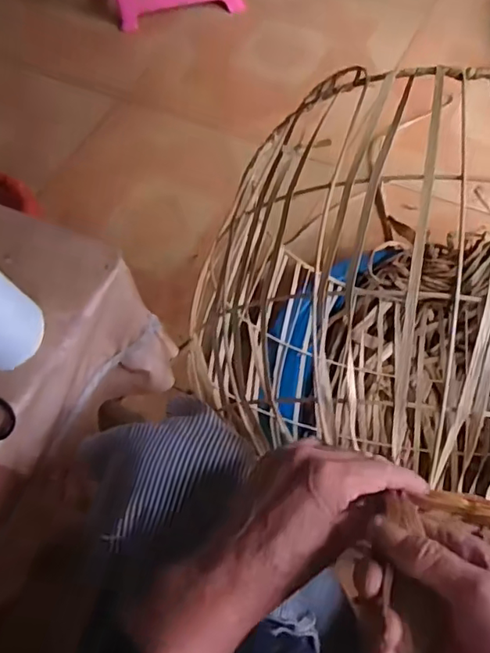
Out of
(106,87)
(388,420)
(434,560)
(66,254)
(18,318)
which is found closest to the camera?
(434,560)

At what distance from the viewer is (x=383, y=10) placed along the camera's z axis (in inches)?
53.46

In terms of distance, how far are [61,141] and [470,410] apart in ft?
3.944

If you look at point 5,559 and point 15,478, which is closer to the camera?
point 15,478

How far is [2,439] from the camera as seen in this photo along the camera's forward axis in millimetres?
537

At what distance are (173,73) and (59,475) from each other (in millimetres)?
1046

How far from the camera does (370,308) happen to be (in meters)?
0.921

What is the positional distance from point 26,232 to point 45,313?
4.33 inches

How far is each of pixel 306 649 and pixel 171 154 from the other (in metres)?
1.101

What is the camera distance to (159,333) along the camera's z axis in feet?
2.271

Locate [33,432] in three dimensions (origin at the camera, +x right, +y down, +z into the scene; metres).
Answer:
(-0.207, 0.105, 0.574)

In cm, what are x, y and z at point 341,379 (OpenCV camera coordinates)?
(16.7, 8.8, 90.2)

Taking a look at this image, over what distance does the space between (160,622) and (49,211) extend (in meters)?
0.971

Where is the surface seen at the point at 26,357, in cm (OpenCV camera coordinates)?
(-21.1, 3.0, 56.7)

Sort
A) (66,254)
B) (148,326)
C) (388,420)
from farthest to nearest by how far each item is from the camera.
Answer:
(388,420) → (148,326) → (66,254)

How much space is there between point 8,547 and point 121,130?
3.164 feet

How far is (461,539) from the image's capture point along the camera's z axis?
1.045 feet

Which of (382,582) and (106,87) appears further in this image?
(106,87)

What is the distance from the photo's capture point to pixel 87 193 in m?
1.195

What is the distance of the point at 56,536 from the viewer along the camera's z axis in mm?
716

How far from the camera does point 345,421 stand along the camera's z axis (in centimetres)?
87.5

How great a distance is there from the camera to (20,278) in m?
0.620

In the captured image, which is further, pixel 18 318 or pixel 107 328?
pixel 107 328
